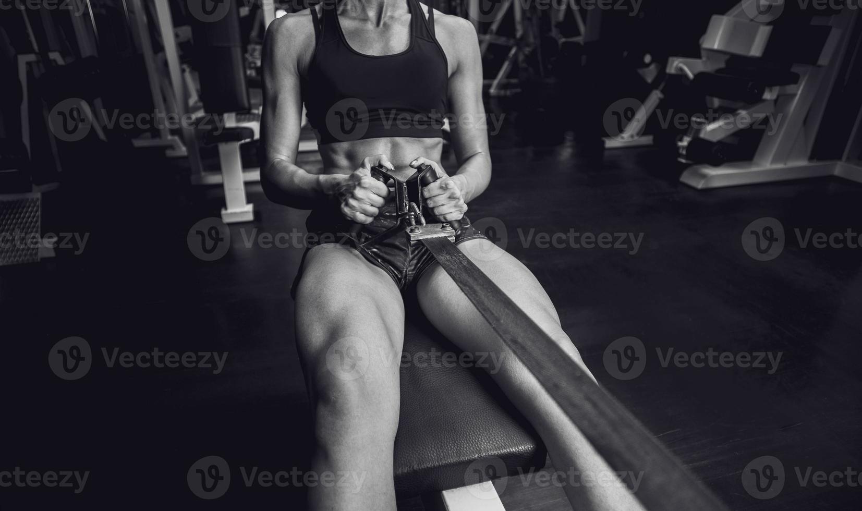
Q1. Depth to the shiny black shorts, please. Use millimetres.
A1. 1086

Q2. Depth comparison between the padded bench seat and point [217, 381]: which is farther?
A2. point [217, 381]

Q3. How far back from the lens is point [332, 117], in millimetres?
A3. 1171

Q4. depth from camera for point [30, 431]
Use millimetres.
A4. 1346

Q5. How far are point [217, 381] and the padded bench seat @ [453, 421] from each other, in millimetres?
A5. 849

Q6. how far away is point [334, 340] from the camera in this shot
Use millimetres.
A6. 867

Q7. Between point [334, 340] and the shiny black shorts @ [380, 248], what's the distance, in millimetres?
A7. 260

